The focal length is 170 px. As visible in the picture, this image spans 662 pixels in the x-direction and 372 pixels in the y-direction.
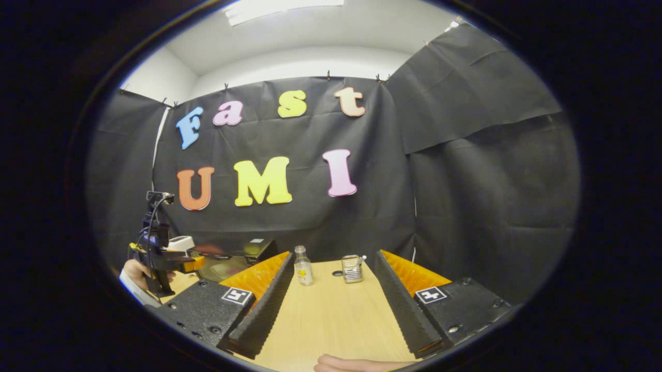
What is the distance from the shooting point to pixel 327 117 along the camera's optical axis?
0.990m

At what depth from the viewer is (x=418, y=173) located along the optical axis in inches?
35.91

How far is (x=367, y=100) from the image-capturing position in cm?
101.4

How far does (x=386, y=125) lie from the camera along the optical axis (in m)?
1.008

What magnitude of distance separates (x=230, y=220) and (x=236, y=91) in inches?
42.80

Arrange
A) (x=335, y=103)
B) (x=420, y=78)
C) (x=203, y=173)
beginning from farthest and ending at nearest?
(x=335, y=103) > (x=203, y=173) > (x=420, y=78)

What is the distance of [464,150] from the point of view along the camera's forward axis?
55.8 centimetres

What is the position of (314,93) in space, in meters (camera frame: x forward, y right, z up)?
(1.003, -0.120, 0.781)

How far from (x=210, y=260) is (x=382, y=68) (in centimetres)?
187.7

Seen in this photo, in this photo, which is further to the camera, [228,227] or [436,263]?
[228,227]

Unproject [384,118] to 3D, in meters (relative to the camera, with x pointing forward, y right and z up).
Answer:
(1.014, 0.365, 0.556)

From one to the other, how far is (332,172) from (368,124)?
1.406 feet

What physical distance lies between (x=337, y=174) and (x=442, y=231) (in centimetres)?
70.7

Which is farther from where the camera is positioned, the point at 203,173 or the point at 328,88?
the point at 328,88

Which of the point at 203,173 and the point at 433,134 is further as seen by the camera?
the point at 203,173

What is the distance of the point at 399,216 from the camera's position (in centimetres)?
97.4

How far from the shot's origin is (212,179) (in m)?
0.861

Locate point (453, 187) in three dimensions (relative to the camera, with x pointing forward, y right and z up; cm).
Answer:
(65.3, 59.5, 1.0)

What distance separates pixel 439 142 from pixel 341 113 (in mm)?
650

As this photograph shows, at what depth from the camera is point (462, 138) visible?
55.0 centimetres

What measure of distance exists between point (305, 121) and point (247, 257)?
0.923m

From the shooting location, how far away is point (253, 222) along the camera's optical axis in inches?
35.44

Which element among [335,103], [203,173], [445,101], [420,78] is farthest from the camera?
[335,103]
